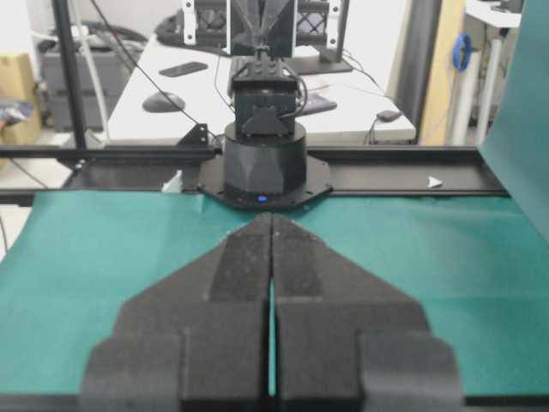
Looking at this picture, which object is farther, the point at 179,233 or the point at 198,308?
the point at 179,233

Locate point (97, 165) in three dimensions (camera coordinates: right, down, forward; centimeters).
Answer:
(-28.5, -8.0, 91.5)

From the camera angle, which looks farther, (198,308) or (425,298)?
(425,298)

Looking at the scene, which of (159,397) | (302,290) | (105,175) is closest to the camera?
(159,397)

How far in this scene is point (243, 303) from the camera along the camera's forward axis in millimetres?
96

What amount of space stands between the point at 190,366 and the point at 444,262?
646 millimetres

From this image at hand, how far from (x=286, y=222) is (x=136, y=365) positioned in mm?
71

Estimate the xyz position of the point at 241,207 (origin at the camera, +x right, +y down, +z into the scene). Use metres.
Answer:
(-0.040, -0.009, 0.760)

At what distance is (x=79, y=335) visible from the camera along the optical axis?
1.812ft

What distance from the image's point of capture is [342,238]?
72.8 cm

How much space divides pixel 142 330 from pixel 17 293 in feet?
1.93

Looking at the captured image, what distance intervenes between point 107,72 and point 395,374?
331.1 cm

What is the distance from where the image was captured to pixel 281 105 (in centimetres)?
75.1

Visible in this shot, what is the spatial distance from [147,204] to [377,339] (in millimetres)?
732

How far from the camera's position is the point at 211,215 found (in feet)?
2.52

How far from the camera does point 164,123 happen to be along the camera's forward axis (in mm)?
1099

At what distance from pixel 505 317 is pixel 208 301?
22.52 inches

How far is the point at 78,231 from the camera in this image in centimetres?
72.4

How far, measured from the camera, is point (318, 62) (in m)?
1.53

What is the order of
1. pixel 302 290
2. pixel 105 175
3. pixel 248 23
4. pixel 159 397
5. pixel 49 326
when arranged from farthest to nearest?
pixel 105 175 > pixel 248 23 > pixel 49 326 > pixel 302 290 > pixel 159 397

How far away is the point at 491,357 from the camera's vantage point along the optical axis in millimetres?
541

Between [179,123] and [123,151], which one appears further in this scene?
[179,123]

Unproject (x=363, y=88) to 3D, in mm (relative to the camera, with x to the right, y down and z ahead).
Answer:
(220, -300, 1333)
